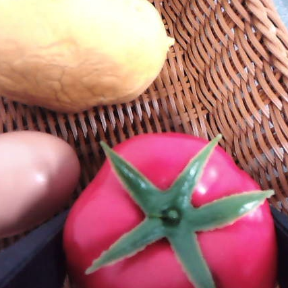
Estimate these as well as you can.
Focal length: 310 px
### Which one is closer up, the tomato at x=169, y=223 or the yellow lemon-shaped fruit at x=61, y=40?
The tomato

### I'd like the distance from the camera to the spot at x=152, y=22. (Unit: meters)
0.144m

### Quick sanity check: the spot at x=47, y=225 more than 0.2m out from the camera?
No

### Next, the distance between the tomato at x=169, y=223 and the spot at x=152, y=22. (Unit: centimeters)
9.9cm

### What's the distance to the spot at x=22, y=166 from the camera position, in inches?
5.2in

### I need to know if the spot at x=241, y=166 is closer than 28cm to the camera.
Yes

